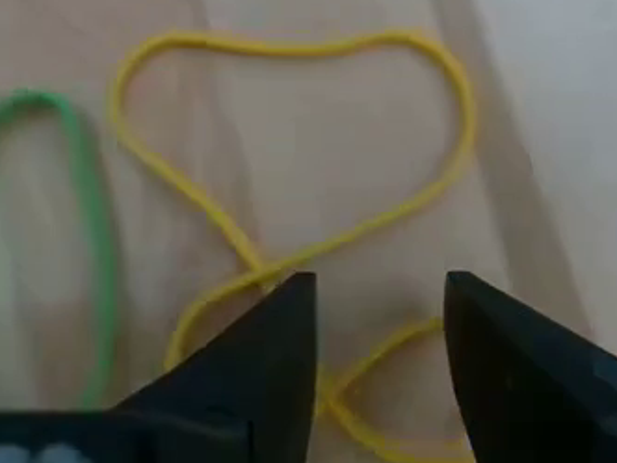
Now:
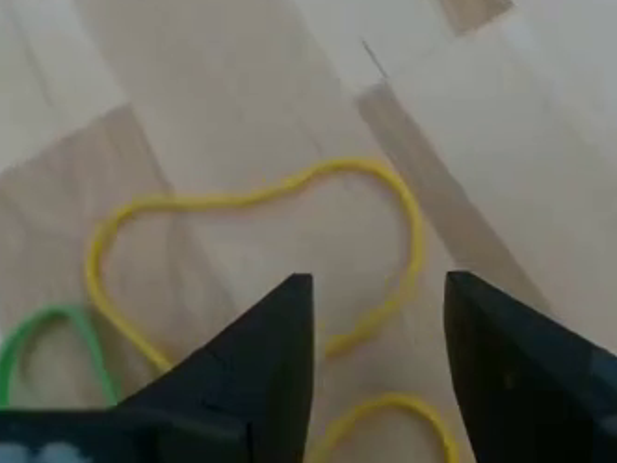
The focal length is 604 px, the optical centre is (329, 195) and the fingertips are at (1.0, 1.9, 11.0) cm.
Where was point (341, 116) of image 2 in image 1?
out of view
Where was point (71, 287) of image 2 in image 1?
[77, 92]
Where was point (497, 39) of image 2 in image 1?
out of view
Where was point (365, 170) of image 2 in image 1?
[420, 51]
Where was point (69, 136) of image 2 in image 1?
out of view
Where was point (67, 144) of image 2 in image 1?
out of view
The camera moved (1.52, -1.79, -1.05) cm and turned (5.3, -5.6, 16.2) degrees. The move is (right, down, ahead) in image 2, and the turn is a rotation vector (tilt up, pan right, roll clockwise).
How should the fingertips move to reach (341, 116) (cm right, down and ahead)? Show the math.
In image 1: out of view, so can't triangulate
Depth by eye ≈ 13.7 cm
Right of the camera = (x − centre x) × depth ÷ focal length = (341 − 329) × 13.7 ÷ 604 = 0.3 cm
Down from the camera = (y − centre y) × depth ÷ focal length = (116 − 195) × 13.7 ÷ 604 = -1.8 cm
From the fingertips = (right, down, depth) − fingertips = (0.3, -1.8, 13.7) − (1.0, 1.9, 11.0) = (-0.7, -3.7, 2.7) cm
Between the fingers? no
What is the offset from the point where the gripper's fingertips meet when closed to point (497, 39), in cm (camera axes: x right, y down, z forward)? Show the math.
In image 1: out of view, so can't triangulate
Depth by eye ≈ 14.0 cm
Right of the camera = (x − centre x) × depth ÷ focal length = (497 − 329) × 14.0 ÷ 604 = 3.9 cm
Down from the camera = (y − centre y) × depth ÷ focal length = (39 − 195) × 14.0 ÷ 604 = -3.6 cm
From the fingertips = (right, down, depth) − fingertips = (3.9, -3.6, 14.0) − (1.0, 1.9, 11.0) = (2.9, -5.5, 3.0) cm
Between the fingers? no
